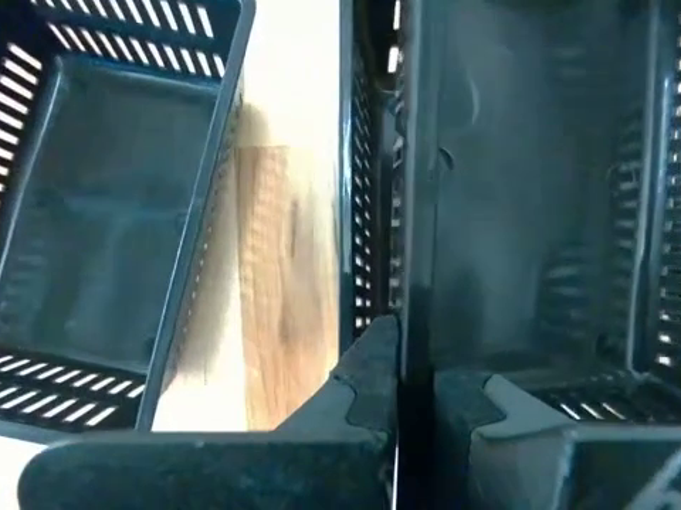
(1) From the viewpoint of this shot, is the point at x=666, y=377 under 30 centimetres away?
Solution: Yep
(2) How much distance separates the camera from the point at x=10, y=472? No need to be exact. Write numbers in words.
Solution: Nineteen centimetres
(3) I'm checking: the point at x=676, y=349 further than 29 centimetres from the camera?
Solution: Nope
